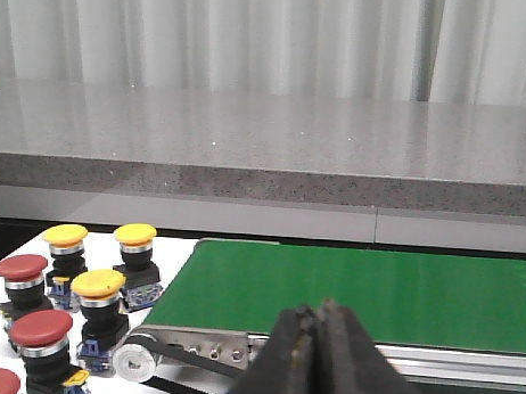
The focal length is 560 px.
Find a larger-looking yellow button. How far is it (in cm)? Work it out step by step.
Location: (134, 235)
Opposite edges: (114, 234), (155, 234)
Size in pixels = 155 - 114 = 41 px
Real size ≈ 3.7 cm
Distance = focal length · real size / size in pixels = 560 · 3.7 / 41 = 50.5 cm
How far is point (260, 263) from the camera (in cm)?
47.8
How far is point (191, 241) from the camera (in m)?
0.690
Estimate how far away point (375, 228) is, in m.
0.678
